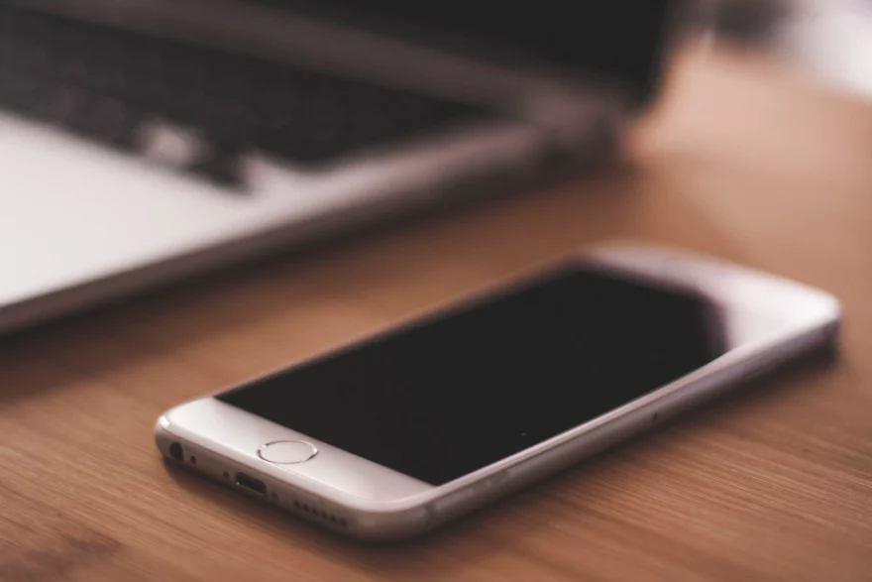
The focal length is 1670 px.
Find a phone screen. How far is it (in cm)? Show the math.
Pixel: (493, 371)
Opposite edges: (220, 399), (719, 319)
Span in pixels = sqrt((719 - 220)**2 + (399 - 319)**2) = 505 px
Real span ~ 9.1 cm
Depth = focal length * real span / span in pixels = 1670 * 9.1 / 505 = 30.1 cm
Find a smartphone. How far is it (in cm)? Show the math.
Pixel: (497, 389)
Opposite edges: (170, 458), (834, 299)
Span in pixels = sqrt((834 - 170)**2 + (458 - 299)**2) = 683 px
Real span ~ 12.0 cm
Depth = focal length * real span / span in pixels = 1670 * 12.0 / 683 = 29.3 cm
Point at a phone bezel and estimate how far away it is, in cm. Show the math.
Pixel: (428, 503)
Opposite edges: (165, 453), (834, 299)
Span in pixels = sqrt((834 - 165)**2 + (453 - 299)**2) = 686 px
Real span ~ 11.4 cm
Depth = focal length * real span / span in pixels = 1670 * 11.4 / 686 = 27.8 cm
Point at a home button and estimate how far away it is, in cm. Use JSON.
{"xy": [287, 452], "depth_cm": 26.9}
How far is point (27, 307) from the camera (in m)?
0.305
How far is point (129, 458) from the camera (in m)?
0.281
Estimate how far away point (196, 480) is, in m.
0.275
